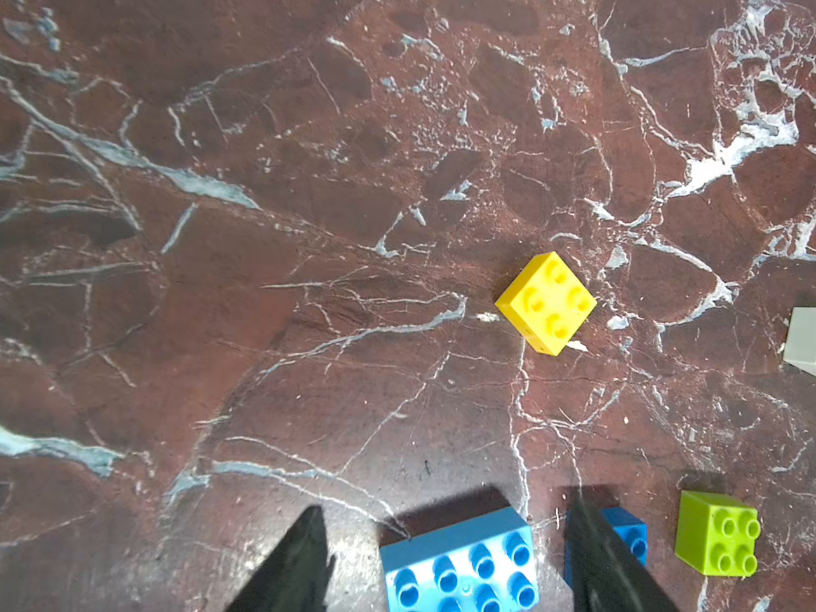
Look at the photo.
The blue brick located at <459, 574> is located 10.0 centimetres from the end effector's fingertips.
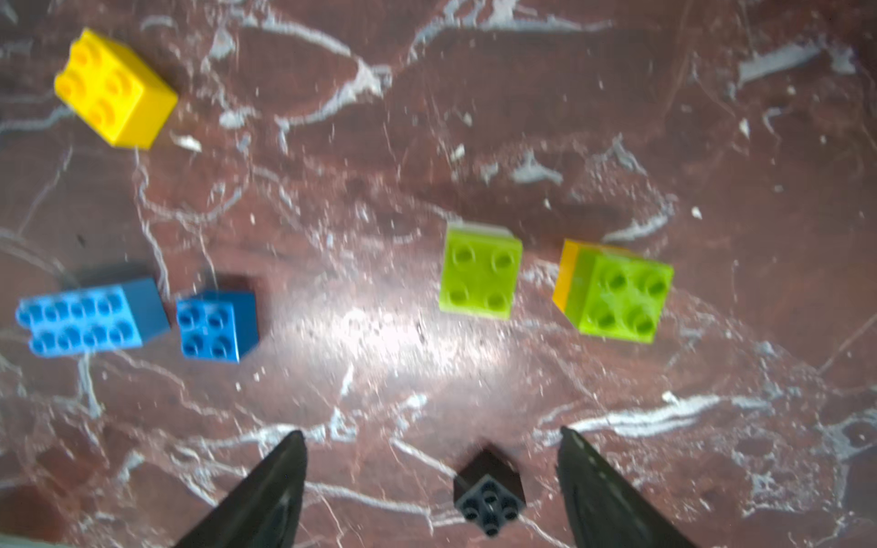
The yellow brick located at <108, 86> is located 20.6 centimetres from the end effector's fingertips.
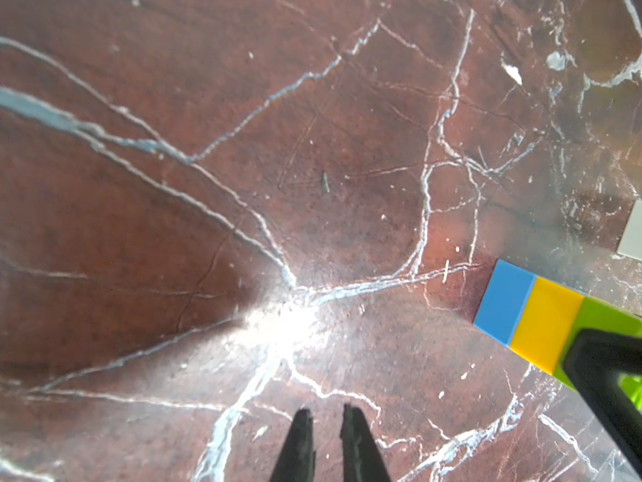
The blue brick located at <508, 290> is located 10.7 centimetres from the end effector's fingertips.
